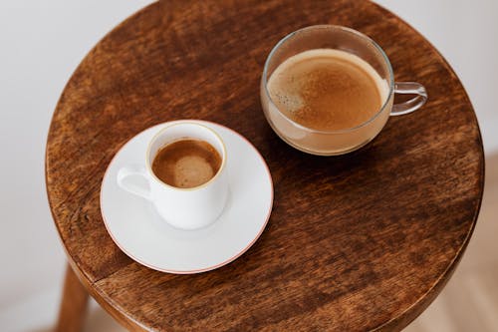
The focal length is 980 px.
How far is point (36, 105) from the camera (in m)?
0.97
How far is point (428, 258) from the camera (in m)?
0.69
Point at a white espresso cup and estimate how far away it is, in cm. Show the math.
Location: (174, 196)
Edges: (148, 144), (214, 220)
Apparent span = √((214 − 148)² + (220 − 144)²) = 101 px
Actual span ≈ 7.0 cm
Distance = focal length × actual span / apparent span = 980 × 7.0 / 101 = 67.9 cm
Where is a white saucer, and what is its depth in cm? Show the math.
Location: (180, 242)
Edges: (107, 224), (272, 198)
Apparent span = √((272 − 107)² + (224 − 198)²) = 167 px
Actual span ≈ 11.8 cm
Distance = focal length × actual span / apparent span = 980 × 11.8 / 167 = 69.2 cm
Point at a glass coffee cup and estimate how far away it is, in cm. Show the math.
Location: (340, 49)
Edges: (260, 87), (425, 93)
Apparent span = √((425 − 260)² + (93 − 87)²) = 165 px
Actual span ≈ 12.2 cm
Distance = focal length × actual span / apparent span = 980 × 12.2 / 165 = 72.5 cm
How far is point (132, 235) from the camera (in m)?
0.69
